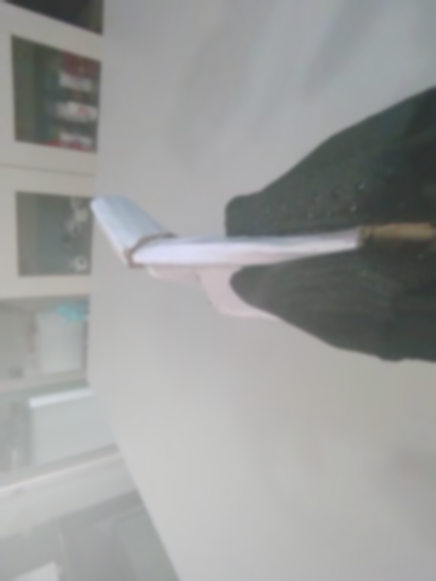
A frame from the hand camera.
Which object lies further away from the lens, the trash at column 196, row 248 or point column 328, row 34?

point column 328, row 34

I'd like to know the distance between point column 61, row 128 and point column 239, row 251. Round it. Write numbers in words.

forty-four inches

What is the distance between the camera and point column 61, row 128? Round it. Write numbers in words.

forty inches

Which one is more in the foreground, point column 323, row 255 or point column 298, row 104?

point column 323, row 255

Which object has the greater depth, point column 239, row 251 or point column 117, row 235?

point column 117, row 235

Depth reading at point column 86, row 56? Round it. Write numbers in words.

thirty-six inches

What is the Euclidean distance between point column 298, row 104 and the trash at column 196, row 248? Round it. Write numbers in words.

seven inches

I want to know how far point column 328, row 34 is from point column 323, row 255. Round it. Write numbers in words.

eight inches

